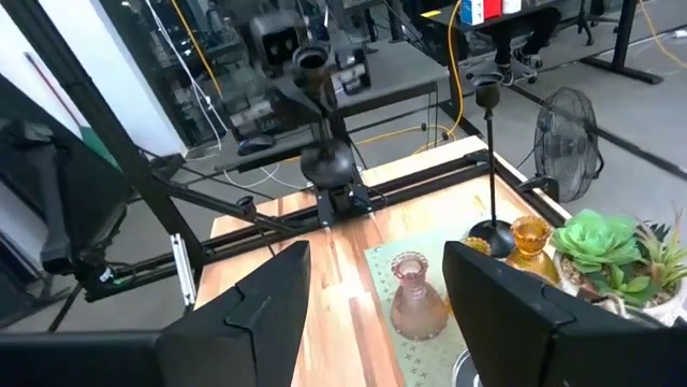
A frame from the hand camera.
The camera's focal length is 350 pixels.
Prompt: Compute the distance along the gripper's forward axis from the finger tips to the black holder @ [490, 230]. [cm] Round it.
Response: 33

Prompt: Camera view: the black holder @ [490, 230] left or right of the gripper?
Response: right

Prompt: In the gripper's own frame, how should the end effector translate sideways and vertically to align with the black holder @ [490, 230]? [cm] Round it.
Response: right by 18, down by 16

